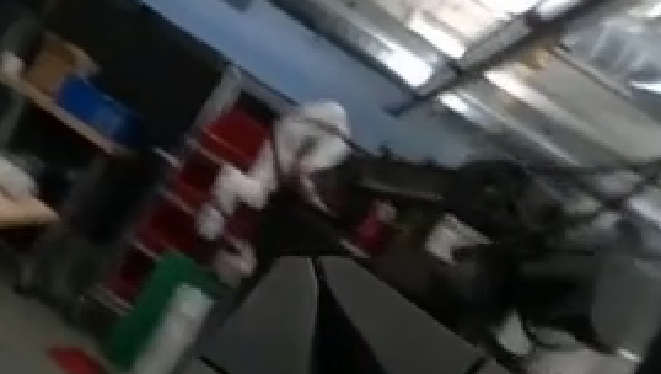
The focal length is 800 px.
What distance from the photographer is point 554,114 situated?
15.301 ft

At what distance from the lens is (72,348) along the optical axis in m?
3.598

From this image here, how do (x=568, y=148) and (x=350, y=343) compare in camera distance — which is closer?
(x=350, y=343)

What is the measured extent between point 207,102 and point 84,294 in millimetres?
1214

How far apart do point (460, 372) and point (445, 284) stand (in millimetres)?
495

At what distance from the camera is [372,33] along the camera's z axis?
15.260 ft

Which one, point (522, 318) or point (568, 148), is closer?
point (522, 318)

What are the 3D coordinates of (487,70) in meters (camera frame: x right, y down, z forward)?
(0.729, -0.552, 3.831)

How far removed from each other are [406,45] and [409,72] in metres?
0.222

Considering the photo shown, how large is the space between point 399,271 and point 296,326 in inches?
19.73

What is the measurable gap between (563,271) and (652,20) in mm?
3631

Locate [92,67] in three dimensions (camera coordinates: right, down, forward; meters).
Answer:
(-1.282, -0.639, 4.146)

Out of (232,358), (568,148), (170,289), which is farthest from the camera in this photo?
(568,148)

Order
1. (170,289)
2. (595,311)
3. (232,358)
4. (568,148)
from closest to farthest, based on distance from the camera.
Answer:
(232,358) < (595,311) < (170,289) < (568,148)

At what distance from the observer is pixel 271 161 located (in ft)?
8.083

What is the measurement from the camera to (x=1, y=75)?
3.746 meters

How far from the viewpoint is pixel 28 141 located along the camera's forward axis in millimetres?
3891

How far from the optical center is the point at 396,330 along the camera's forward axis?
0.081 meters

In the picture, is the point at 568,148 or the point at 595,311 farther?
the point at 568,148

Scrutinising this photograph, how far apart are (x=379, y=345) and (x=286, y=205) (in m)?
0.741

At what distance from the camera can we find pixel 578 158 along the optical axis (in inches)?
191.36

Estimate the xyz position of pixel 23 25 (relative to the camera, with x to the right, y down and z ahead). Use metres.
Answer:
(-1.628, -0.852, 4.042)

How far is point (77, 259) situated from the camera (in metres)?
3.936
